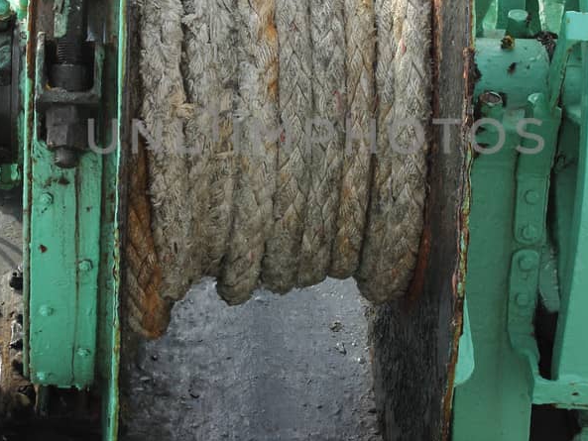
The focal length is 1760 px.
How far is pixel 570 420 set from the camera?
12.6 feet

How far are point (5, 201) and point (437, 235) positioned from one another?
1.53 metres

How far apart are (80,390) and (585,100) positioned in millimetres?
1369

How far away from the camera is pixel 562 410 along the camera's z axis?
3864 millimetres

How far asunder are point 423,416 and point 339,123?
2.11 ft

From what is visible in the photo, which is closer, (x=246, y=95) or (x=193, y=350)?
(x=246, y=95)

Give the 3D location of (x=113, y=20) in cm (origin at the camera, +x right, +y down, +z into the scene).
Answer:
(-30, -34, 296)

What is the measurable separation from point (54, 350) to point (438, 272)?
0.72 metres

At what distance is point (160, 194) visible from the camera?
308 centimetres

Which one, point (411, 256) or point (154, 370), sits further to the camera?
point (154, 370)

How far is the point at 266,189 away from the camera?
3.14 m

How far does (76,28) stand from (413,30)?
2.15 ft

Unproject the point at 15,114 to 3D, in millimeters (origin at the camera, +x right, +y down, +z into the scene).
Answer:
(-514, -196, 3246)

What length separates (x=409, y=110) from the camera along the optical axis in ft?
10.4

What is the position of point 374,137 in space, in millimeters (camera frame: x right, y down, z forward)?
(146, -151, 3196)

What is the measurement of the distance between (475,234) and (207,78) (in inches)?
24.9

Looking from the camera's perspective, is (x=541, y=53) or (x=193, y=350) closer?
(x=541, y=53)

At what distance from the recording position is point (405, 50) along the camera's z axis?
125 inches

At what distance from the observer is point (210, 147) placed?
10.1ft

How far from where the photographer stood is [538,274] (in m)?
3.37

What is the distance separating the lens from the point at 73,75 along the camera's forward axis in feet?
9.49
